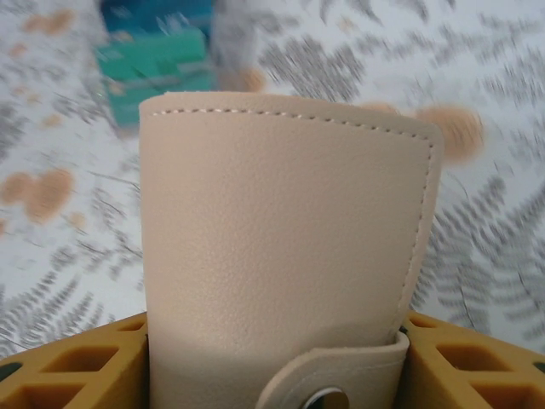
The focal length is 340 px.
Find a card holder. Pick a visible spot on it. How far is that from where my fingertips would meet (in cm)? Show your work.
Where the fingertips would meet: at (275, 326), depth ≈ 9.4 cm
Card holder: at (285, 230), depth ≈ 6.0 cm
Forward = object depth − fingertip depth = 6.0 − 9.4 = -3.4 cm
Right of the fingertips ≈ 0.2 cm
Down from the fingertips ≈ -2.9 cm
Distance = √(forward² + right² + down²) = √((-3.4)² + 0.2² + (-2.9)²) = 4.5 cm
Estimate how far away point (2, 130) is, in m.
0.32
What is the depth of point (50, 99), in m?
0.32
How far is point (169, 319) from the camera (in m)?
0.07
